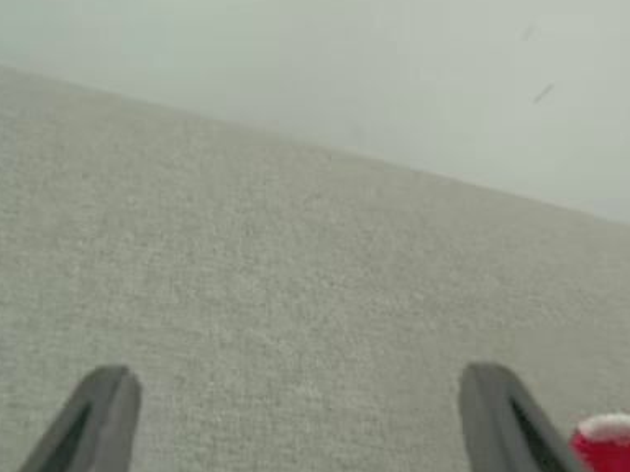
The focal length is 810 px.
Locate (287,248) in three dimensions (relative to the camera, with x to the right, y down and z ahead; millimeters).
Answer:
(-9, 4, 265)

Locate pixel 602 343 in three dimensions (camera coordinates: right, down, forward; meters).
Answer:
(0.097, 0.036, 0.277)

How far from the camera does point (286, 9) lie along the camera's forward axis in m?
0.527

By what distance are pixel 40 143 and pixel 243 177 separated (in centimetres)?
7.3

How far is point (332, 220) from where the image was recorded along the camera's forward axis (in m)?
0.290

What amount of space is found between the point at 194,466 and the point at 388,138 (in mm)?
435

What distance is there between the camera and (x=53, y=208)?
245 mm

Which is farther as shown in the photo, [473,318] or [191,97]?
[191,97]

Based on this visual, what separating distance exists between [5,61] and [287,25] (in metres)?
0.186

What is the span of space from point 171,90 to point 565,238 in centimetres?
30.2

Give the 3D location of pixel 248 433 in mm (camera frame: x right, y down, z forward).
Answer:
(-16, 47, 191)

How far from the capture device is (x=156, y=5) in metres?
0.515

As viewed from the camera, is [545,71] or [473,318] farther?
[545,71]

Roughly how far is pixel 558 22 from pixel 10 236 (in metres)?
0.438

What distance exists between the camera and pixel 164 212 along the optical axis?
10.32 inches

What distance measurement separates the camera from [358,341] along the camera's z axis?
9.21 inches

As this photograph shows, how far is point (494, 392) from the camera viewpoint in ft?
0.307

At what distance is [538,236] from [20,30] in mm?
356

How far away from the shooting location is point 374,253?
0.280 meters

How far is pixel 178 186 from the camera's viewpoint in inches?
10.96
